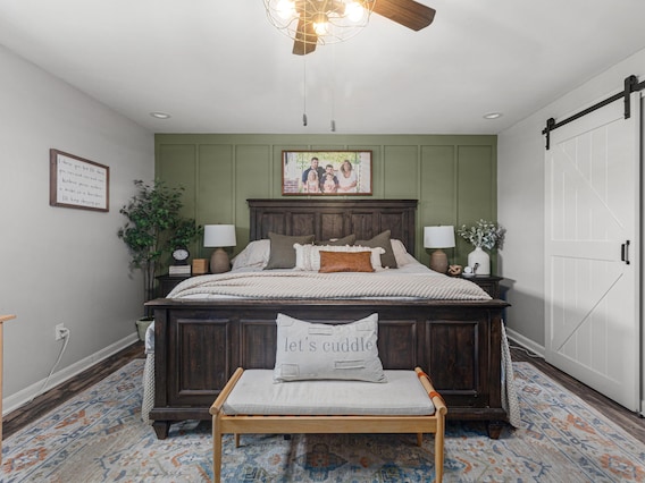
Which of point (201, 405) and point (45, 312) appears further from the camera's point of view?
point (45, 312)

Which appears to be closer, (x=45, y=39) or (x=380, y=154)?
(x=45, y=39)

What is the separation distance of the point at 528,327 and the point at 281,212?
10.1ft

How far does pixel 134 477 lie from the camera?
73.0 inches

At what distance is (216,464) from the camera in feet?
5.45

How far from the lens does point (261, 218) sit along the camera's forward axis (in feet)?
15.1

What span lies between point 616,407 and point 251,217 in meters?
3.89

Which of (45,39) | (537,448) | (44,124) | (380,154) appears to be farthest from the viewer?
(380,154)

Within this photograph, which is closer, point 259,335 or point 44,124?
point 259,335

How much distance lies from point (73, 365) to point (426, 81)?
3827 mm

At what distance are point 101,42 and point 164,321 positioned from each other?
6.22 ft

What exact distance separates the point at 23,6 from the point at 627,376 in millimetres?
4430

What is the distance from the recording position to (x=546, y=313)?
3475mm

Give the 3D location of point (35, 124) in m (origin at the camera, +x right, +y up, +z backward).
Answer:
(-2.14, 0.88, -2.85)

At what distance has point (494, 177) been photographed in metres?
4.62

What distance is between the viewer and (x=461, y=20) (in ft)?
7.08

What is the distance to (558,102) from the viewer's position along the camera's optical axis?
335 centimetres

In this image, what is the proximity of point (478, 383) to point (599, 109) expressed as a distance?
7.58 ft

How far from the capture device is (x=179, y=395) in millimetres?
2227

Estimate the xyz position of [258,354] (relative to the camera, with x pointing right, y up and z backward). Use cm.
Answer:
(-38, -68, -223)

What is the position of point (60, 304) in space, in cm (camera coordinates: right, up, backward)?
(-214, -52, -312)

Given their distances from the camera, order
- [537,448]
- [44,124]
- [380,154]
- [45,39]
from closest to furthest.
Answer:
[537,448]
[45,39]
[44,124]
[380,154]

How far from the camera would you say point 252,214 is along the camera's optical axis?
15.1 ft
